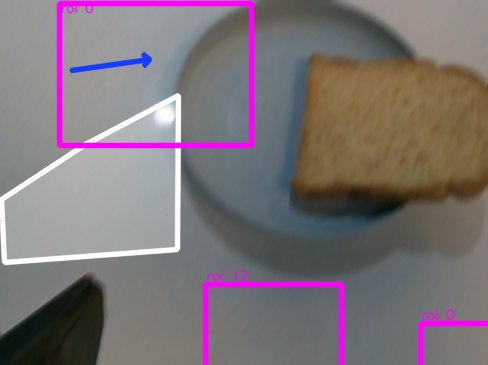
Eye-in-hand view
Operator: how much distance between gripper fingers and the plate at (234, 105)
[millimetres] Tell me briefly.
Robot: 313mm away.
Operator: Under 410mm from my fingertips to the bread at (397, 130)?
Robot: yep
